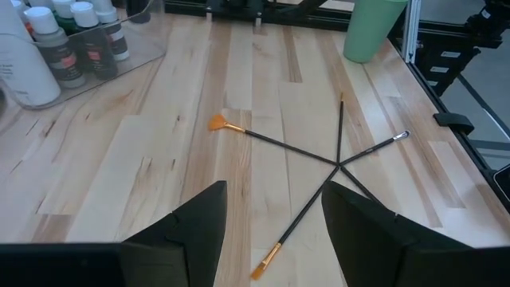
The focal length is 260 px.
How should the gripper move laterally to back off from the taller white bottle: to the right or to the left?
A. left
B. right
B
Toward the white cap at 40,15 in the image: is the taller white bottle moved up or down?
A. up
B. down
A
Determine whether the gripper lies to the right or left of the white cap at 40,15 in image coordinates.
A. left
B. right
B
